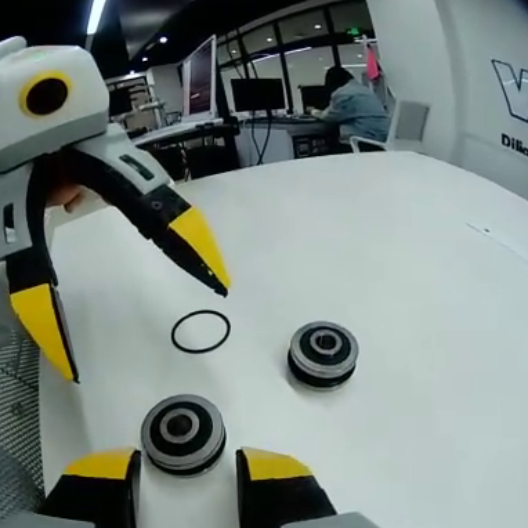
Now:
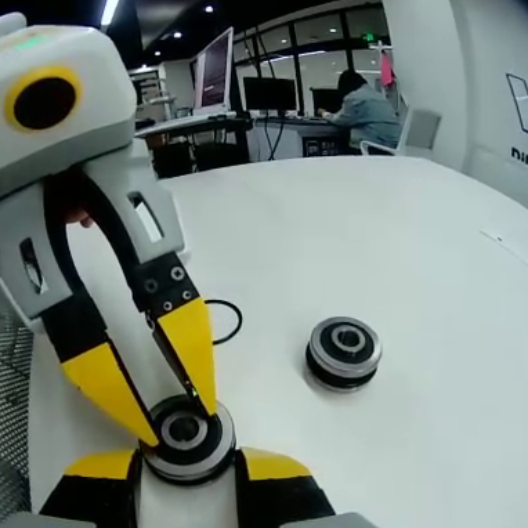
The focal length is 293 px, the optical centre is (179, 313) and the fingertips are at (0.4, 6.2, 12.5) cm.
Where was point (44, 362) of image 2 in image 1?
[46, 367]
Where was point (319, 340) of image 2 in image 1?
[299, 345]
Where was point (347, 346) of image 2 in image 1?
[325, 349]
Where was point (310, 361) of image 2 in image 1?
[291, 364]
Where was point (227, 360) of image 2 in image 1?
[217, 365]
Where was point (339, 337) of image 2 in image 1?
[317, 342]
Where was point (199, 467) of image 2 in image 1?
[193, 458]
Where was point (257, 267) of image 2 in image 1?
[243, 275]
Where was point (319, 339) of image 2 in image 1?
[299, 343]
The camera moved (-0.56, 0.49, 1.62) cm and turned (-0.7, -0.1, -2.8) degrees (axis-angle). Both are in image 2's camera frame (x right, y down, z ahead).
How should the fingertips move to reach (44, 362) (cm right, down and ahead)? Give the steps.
Match in image 1: (46, 367)
Lens distortion: too large to triangulate
Depth by eye ≈ 19.1 cm
Right of the camera ≈ -9.6 cm
Down from the camera ≈ 3.5 cm
Offset = (right, down, depth) − fingertips = (-9.6, 3.5, 19.1) − (0.4, 6.2, 12.5) = (-10.0, -2.7, 6.6) cm
Between the fingers? no
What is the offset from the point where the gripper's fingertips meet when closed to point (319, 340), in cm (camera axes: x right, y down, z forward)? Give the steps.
Match in image 1: (299, 345)
Lens distortion: too large to triangulate
Depth by eye ≈ 14.0 cm
Right of the camera ≈ 7.3 cm
Down from the camera ≈ 1.4 cm
Offset = (right, down, depth) − fingertips = (7.3, 1.4, 14.0) − (0.4, 6.2, 12.5) = (6.9, -4.8, 1.5) cm
Between the fingers? no
